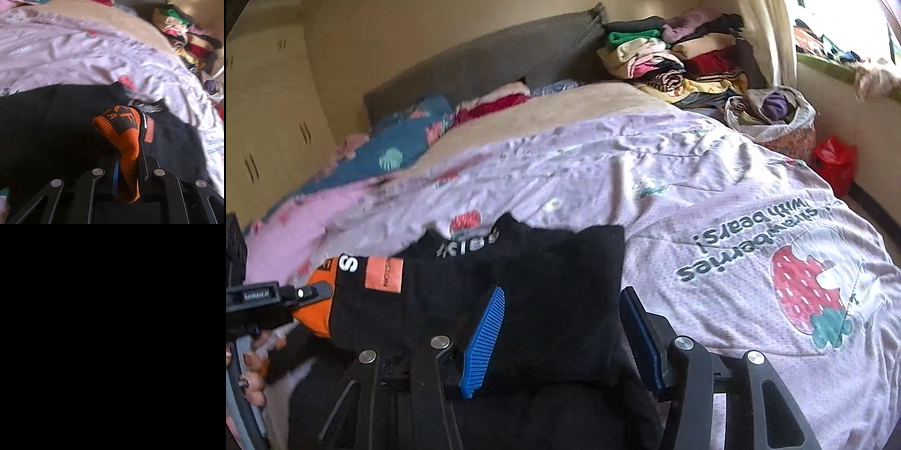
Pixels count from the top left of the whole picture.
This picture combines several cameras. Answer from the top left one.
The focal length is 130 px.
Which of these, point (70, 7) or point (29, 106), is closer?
point (29, 106)

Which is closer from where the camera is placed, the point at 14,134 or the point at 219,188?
the point at 14,134

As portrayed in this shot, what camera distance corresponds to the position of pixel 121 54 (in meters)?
0.43

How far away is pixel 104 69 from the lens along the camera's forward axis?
1.046 feet

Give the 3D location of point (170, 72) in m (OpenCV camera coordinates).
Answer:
(0.247, -0.171, 0.523)

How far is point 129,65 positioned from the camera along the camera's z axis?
0.40 m

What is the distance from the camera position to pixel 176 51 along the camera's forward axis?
1335 millimetres

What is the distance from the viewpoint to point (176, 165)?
23.6 cm

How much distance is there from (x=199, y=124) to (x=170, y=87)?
0.16 m

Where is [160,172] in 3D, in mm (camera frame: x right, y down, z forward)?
(28, 36, 70)

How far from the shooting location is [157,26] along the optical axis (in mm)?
1342

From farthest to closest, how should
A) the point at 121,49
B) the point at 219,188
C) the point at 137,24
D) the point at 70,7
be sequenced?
1. the point at 137,24
2. the point at 70,7
3. the point at 121,49
4. the point at 219,188

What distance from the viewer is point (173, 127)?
293mm

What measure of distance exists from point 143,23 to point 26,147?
4.697 feet

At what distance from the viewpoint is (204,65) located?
57.72 inches

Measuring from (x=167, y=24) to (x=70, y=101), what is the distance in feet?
5.04

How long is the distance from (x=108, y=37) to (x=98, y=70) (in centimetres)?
23.7
